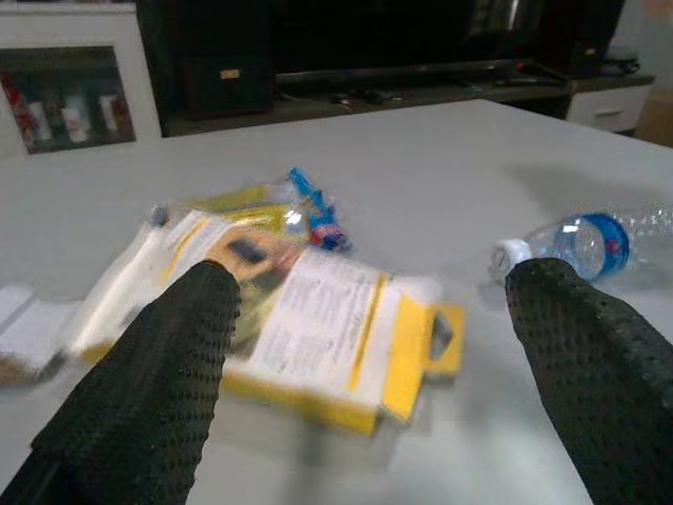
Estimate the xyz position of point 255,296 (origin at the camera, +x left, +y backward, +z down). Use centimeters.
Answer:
(4.8, -23.8, 2.5)

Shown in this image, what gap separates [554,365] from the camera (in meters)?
0.080

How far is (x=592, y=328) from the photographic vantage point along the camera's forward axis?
0.070 metres

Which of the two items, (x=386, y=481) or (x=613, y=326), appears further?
(x=386, y=481)

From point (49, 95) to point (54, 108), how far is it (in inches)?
1.11

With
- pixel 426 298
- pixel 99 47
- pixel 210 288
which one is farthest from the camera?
pixel 99 47

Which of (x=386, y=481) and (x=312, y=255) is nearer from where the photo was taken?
(x=386, y=481)

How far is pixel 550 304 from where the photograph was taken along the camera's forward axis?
8.2 centimetres

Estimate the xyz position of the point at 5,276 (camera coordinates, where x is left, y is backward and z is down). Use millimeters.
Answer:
(245, -310, 18)

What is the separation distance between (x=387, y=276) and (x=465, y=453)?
0.342ft

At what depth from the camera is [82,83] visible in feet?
3.069

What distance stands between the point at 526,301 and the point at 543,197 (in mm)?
423

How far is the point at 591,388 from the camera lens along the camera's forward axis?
0.227 feet

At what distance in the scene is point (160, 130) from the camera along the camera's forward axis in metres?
1.027

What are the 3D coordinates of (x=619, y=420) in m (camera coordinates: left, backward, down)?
(-0.042, -0.063, 0.025)

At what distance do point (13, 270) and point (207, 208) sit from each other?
0.486 ft

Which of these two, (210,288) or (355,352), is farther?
(355,352)

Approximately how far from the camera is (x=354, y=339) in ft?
0.717

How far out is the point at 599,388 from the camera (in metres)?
0.067

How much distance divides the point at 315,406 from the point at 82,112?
101.5 cm

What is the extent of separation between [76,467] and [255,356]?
165 mm

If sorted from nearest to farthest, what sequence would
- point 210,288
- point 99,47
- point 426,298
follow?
1. point 210,288
2. point 426,298
3. point 99,47

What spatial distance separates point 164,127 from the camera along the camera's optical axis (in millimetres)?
1031
